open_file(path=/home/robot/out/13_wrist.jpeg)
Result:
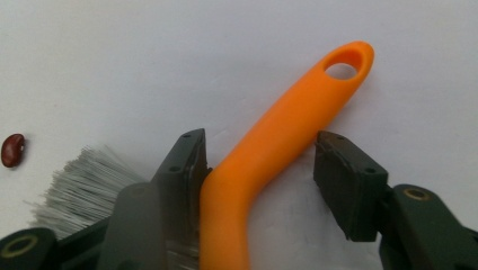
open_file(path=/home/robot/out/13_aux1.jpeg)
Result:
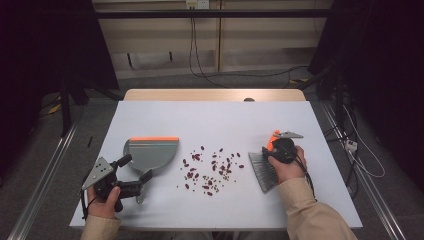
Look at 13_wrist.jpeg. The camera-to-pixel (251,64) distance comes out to 139 mm.
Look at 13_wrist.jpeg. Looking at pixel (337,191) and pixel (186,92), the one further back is pixel (186,92).
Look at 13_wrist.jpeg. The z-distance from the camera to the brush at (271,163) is 99 mm.
